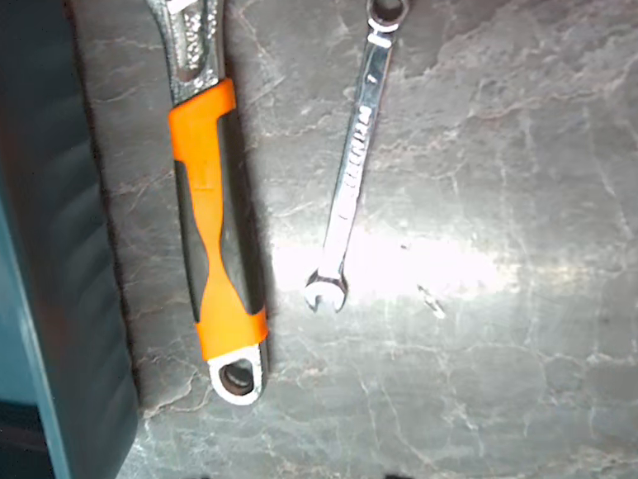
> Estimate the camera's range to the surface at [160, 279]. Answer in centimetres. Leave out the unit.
23
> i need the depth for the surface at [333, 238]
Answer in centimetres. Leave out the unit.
20
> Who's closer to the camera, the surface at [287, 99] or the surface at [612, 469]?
surface at [287, 99]
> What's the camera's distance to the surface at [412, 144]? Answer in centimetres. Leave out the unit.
18
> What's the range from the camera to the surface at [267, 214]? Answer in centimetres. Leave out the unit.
20
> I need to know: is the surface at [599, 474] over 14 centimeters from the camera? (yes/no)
Yes.
